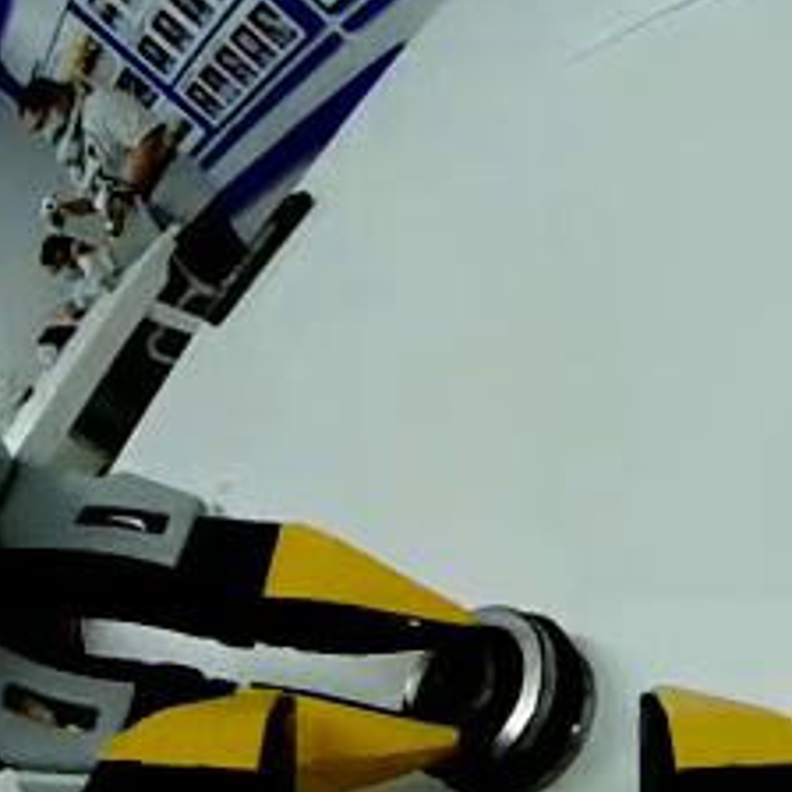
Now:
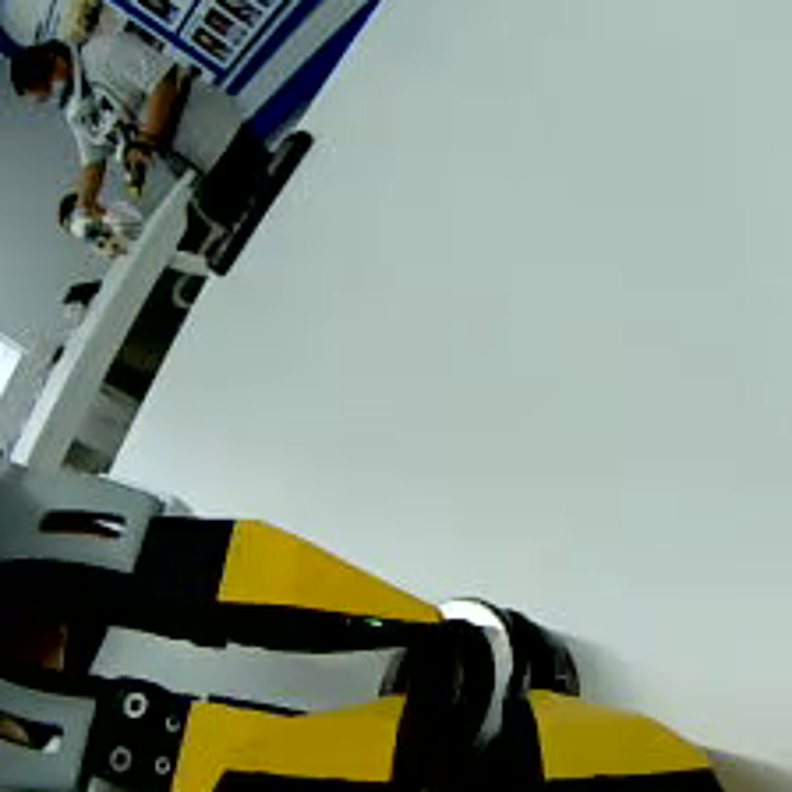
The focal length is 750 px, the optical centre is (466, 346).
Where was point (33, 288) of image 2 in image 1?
[6, 326]
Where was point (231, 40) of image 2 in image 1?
[224, 98]
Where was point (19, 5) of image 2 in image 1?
[19, 40]
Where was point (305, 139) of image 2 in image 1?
[306, 200]
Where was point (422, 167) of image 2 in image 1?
[431, 233]
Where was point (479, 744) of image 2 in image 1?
[502, 739]
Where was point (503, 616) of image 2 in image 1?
[533, 622]
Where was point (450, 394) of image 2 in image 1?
[462, 438]
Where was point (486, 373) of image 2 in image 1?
[498, 419]
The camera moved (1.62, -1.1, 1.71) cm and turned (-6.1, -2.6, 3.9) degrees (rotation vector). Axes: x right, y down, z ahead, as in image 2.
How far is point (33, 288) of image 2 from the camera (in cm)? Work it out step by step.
Same point in image 1: (6, 326)
Lens distortion: too large to triangulate
Estimated depth ≈ 387.5 cm
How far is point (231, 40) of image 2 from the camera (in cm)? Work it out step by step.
Same point in image 1: (224, 98)
Lens distortion: too large to triangulate
Estimated depth ≈ 324.5 cm
